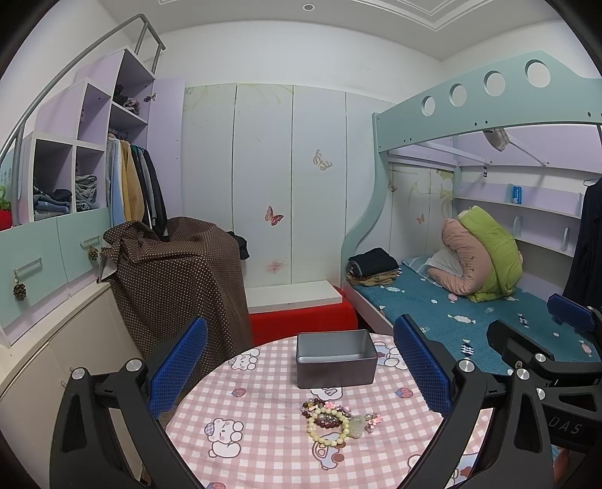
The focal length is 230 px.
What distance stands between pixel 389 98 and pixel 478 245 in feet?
4.446

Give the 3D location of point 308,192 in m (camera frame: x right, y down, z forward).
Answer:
(0.045, -0.417, 1.600)

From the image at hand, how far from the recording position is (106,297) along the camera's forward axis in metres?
0.658

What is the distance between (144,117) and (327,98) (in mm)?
1324

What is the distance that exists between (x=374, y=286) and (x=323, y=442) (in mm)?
1345

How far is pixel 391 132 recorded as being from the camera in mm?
1361

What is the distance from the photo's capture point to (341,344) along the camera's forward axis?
459 millimetres

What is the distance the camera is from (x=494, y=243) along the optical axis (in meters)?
1.134

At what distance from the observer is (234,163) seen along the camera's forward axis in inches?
56.99

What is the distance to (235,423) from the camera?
292mm

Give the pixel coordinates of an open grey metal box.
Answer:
(336, 357)

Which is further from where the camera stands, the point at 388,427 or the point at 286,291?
the point at 286,291

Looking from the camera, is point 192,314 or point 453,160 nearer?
point 192,314

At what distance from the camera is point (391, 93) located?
1539 millimetres

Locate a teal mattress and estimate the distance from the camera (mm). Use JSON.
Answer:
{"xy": [470, 312], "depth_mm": 1051}

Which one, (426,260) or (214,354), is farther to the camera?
(426,260)

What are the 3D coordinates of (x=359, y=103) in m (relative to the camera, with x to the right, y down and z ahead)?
(0.443, -1.149, 1.503)

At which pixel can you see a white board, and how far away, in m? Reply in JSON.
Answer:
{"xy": [295, 295], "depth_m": 1.529}

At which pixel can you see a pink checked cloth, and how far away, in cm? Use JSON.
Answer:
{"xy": [263, 433], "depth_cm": 27.8}

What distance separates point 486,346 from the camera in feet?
2.463

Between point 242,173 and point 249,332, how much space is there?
40.10 inches
